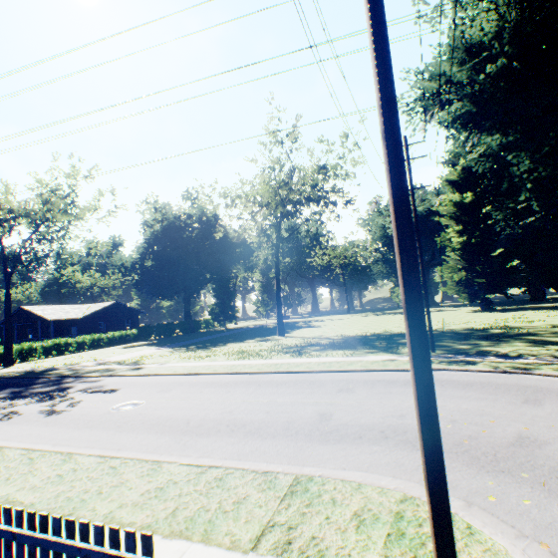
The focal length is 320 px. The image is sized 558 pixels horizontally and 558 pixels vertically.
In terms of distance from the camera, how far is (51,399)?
14787 mm

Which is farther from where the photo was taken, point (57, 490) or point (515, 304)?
point (515, 304)

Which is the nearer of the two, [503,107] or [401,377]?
[401,377]

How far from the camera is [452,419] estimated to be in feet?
25.5

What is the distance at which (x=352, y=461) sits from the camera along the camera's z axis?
6287 mm

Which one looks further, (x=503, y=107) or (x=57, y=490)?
(x=503, y=107)

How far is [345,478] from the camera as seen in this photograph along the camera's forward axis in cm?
554

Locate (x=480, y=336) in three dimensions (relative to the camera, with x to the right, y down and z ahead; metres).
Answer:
(13.42, 3.85, 20.95)

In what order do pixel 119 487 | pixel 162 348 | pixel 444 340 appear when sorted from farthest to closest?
pixel 162 348 → pixel 444 340 → pixel 119 487

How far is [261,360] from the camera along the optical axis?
1939 cm

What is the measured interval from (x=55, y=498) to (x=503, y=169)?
45.9 metres

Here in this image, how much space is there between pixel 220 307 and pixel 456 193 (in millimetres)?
44835

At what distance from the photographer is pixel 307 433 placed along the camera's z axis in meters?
7.90

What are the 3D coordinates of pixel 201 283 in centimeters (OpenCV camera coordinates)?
(-1330, 88, 5532)

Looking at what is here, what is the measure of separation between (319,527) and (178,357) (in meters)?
22.7

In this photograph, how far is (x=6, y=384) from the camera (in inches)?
807

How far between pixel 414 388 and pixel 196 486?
463 centimetres

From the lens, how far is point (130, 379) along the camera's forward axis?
59.0 ft

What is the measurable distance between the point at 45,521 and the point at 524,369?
1399cm

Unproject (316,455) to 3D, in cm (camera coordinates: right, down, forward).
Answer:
(80, 377, 673)

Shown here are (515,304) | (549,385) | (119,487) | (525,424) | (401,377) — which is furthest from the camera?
(515,304)

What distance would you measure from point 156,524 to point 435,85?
37041 mm

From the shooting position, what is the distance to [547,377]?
416 inches
